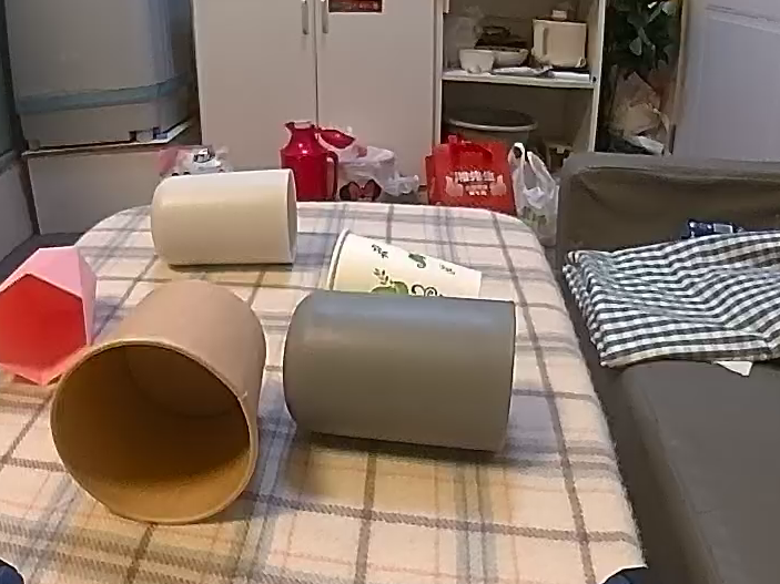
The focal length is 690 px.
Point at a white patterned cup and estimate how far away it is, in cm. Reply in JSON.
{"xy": [404, 272], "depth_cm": 36.3}
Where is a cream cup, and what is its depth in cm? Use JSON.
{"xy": [226, 215], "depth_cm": 47.8}
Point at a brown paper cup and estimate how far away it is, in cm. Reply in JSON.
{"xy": [163, 401], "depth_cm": 35.2}
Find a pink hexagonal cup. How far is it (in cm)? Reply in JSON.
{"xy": [37, 314], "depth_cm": 36.9}
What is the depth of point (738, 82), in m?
1.447
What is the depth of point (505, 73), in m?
1.840
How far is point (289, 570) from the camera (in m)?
0.267
